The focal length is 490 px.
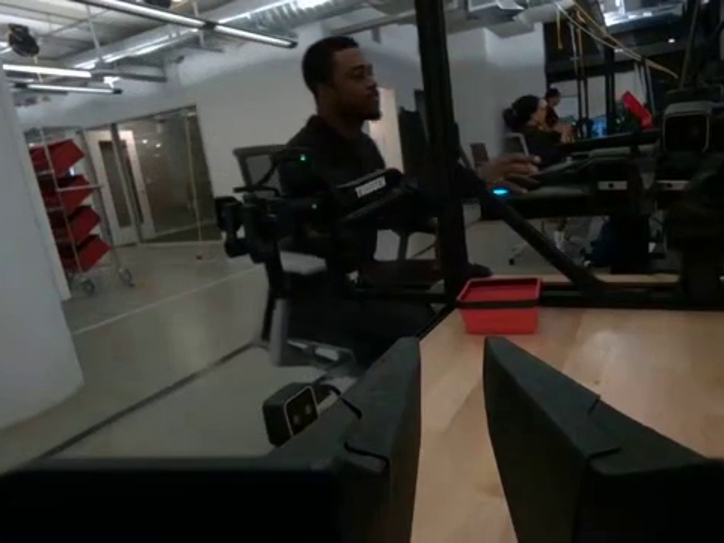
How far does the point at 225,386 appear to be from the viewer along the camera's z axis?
2432 millimetres

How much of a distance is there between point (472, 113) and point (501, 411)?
17.372ft

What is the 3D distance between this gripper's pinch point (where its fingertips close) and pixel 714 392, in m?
0.467

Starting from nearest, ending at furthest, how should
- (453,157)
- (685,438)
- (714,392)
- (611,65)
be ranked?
(685,438), (714,392), (453,157), (611,65)

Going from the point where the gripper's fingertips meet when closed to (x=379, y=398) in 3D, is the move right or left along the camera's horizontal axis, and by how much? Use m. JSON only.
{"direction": "left", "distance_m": 0.017}

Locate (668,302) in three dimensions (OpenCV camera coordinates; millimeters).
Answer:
(429, 43, 651)

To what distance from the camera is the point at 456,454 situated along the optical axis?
1.363 ft

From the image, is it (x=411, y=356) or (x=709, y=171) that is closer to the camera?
(x=411, y=356)

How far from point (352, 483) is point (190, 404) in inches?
96.06

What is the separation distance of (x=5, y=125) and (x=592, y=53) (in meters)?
4.591

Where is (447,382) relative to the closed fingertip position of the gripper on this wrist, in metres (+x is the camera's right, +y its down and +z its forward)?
(0.076, 0.106, 0.442)

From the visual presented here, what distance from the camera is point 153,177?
216.59 inches

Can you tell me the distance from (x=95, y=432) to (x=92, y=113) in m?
4.299

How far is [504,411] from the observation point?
0.088 metres

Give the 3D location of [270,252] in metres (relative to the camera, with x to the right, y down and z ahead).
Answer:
(-0.136, -0.028, 0.760)

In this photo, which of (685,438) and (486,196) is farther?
(486,196)

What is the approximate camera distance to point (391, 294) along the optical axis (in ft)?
2.881

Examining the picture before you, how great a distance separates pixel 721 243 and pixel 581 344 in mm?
239

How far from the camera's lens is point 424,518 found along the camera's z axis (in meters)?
0.350

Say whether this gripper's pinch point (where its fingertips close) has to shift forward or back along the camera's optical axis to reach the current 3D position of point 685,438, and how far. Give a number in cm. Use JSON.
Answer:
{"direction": "forward", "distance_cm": 27.5}

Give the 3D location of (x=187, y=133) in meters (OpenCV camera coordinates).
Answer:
(-1.822, -1.454, 5.365)

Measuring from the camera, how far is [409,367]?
0.282ft

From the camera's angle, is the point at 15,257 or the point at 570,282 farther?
the point at 15,257

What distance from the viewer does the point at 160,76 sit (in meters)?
5.300

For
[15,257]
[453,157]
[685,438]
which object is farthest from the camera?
[15,257]

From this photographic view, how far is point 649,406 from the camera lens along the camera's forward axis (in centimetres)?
43.5

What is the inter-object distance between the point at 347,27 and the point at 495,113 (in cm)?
177.8
